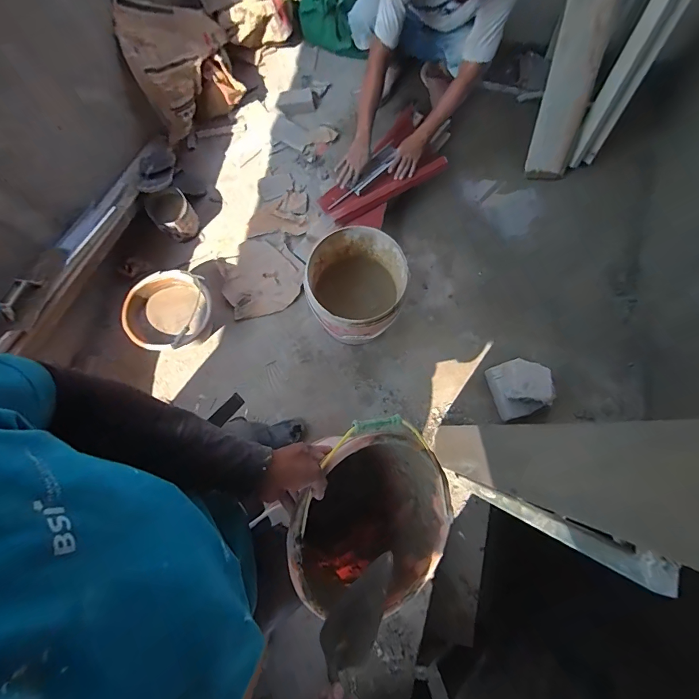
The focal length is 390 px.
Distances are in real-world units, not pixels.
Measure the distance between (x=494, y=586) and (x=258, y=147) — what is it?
2.23 meters

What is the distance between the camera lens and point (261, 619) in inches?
23.74

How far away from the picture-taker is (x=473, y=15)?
125.8 cm

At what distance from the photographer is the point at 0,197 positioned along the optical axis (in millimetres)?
1042

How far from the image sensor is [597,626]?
1398mm

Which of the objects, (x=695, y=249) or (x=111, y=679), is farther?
(x=695, y=249)

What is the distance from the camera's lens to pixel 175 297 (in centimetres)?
135.3

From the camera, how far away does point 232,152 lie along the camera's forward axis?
5.226 feet

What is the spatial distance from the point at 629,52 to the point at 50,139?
6.557ft

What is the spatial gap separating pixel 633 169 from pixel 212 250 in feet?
5.64

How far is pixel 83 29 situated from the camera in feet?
3.92

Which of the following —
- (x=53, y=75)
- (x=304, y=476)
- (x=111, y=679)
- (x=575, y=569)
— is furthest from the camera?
(x=575, y=569)

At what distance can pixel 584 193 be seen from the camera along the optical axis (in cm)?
158.9

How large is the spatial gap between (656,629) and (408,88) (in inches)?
87.04

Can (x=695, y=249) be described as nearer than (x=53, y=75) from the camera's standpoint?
No

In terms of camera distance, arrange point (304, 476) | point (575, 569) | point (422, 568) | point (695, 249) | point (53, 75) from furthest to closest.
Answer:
point (575, 569), point (695, 249), point (53, 75), point (422, 568), point (304, 476)

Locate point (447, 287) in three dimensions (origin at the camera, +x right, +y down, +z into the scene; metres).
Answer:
(0.388, -0.247, 1.525)

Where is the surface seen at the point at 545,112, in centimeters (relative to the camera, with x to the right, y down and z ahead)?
(76.4, -92.3, 150.4)

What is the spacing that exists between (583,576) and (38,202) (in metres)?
2.41

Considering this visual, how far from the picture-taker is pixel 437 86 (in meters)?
1.61

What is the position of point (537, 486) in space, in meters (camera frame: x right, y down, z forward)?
(0.298, 0.218, 0.613)

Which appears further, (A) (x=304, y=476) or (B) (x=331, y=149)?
(B) (x=331, y=149)

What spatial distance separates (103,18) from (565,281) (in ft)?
5.88
